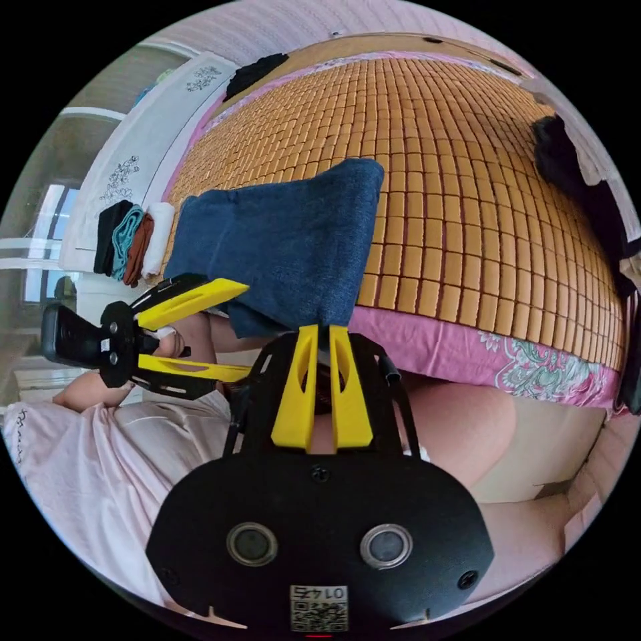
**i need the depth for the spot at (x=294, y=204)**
~25.9 cm

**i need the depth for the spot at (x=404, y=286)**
~21.5 cm

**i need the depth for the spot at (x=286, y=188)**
~26.3 cm

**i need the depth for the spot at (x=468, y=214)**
~17.1 cm

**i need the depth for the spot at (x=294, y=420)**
~6.5 cm

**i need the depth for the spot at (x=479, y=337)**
~17.6 cm

